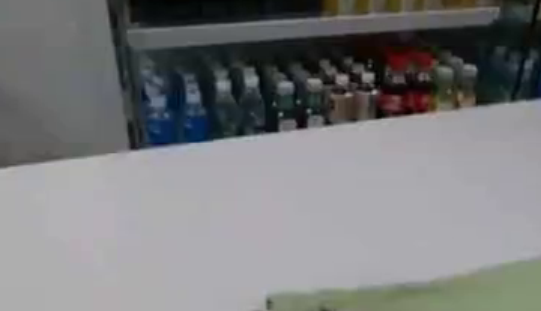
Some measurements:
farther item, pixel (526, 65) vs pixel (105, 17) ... pixel (105, 17)
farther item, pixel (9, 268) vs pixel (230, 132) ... pixel (230, 132)
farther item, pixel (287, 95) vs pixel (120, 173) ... pixel (287, 95)
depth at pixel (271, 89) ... 1.2 m
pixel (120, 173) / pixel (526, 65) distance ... 1.2 m
